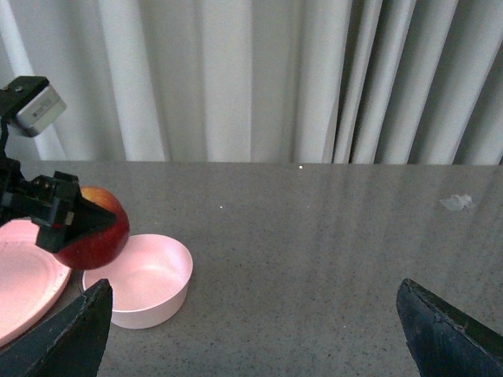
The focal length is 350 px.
Prompt: fingertips to the apple at [93, 251], forward component along the approach axis only?
Response: 20.3 centimetres

Prompt: How far off are the gripper fingertips from the plate at [5, 281]?
Response: 44.1 centimetres

Prompt: Is the bowl at [150, 274] located at the right of the gripper, in this picture? True or false?
Response: false

